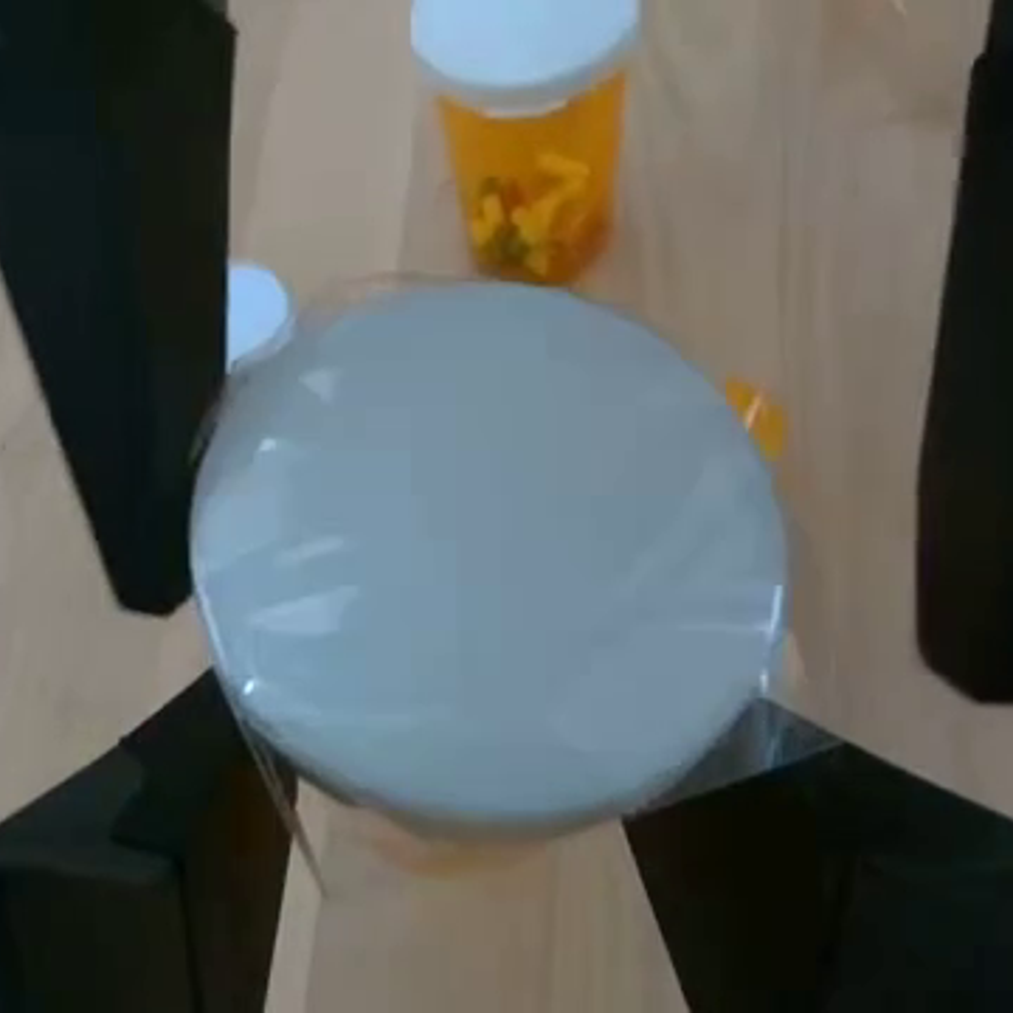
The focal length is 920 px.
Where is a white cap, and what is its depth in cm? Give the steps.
Location: (513, 54)
Edge pixels: (420, 56), (623, 56)
Size in the image = 623 - 420 = 203 px
Actual size ~ 3.9 cm
Depth = focal length * actual size / size in the image = 920 * 3.9 / 203 = 17.7 cm
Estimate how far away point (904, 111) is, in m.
0.23
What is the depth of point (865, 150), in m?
0.22
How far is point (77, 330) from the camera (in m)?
0.06
